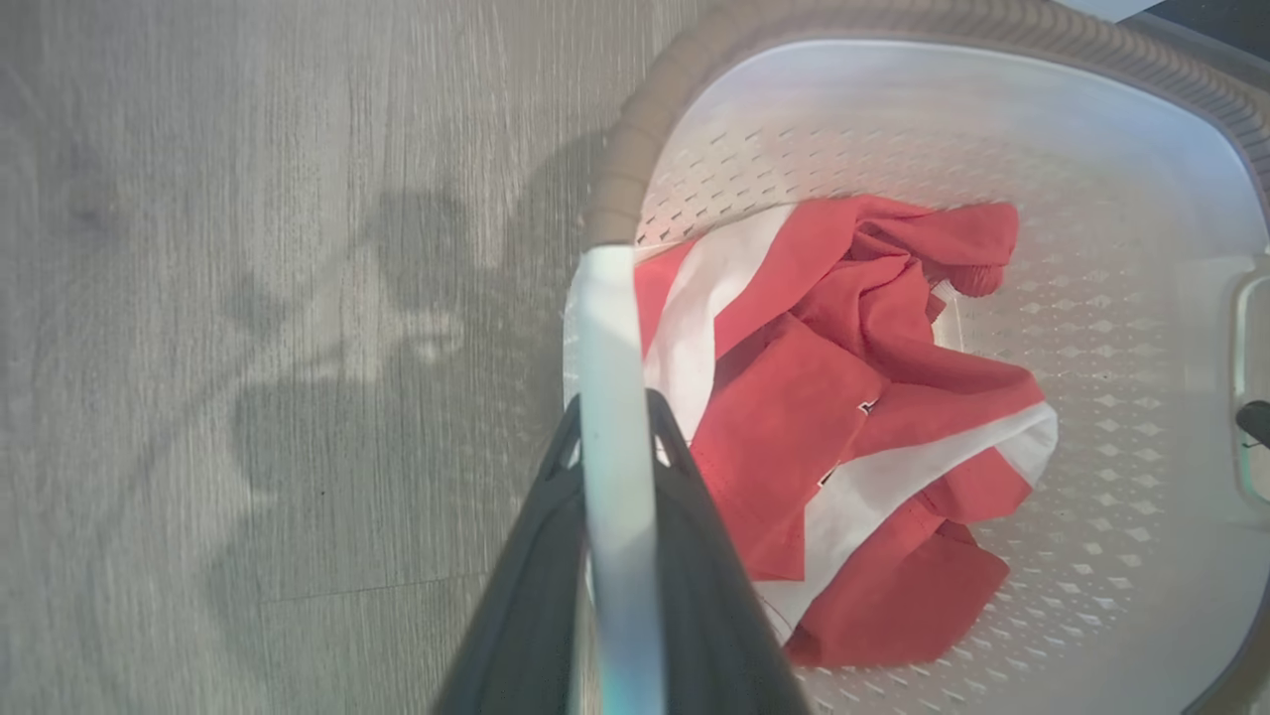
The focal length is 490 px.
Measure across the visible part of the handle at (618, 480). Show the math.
Real span ≈ 1.0 cm
Endpoints: (583, 483), (652, 478)
Span in the image = √((652 − 583)² + (483 − 478)²) = 69 px
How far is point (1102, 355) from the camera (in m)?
0.226
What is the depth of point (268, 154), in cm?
19.7
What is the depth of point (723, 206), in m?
0.192
